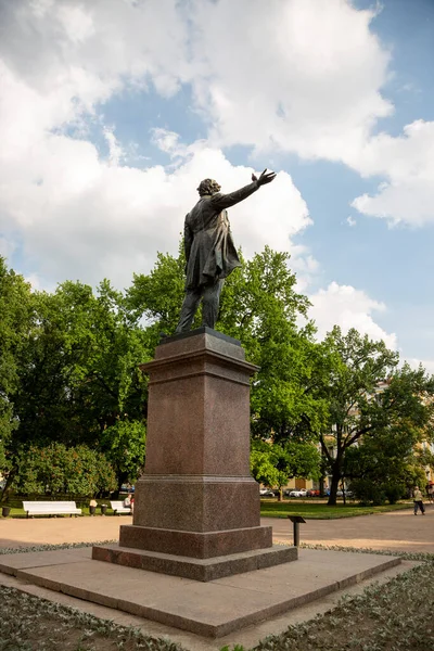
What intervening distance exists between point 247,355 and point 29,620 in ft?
68.4

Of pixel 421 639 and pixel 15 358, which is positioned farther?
pixel 15 358

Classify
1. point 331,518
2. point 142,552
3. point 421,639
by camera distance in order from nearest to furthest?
1. point 421,639
2. point 142,552
3. point 331,518

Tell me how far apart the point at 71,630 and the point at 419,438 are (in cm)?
3626

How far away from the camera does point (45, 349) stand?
33312mm

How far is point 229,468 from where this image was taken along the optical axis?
748cm

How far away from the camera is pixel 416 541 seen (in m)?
13.3

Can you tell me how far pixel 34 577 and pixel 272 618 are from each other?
10.4ft

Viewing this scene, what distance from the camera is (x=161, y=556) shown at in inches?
257

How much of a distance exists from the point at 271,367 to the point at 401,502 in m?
22.4

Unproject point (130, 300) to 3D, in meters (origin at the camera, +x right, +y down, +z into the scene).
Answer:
(-4.91, -1.45, 28.62)

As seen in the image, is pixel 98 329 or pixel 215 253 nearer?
pixel 215 253

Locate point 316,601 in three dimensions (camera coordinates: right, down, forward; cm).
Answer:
(111, 309, 563)

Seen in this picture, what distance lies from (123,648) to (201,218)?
6.76 meters

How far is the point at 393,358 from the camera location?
3662cm

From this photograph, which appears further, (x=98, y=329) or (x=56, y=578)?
(x=98, y=329)

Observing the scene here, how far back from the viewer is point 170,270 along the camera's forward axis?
27.1 meters

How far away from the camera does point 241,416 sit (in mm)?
8008

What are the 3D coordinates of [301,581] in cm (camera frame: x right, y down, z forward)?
(103, 314, 617)

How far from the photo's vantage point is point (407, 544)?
1272 cm

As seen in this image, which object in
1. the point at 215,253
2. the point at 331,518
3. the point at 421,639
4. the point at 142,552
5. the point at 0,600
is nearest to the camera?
the point at 421,639

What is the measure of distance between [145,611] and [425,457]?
3876cm

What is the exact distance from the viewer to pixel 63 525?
1772 cm
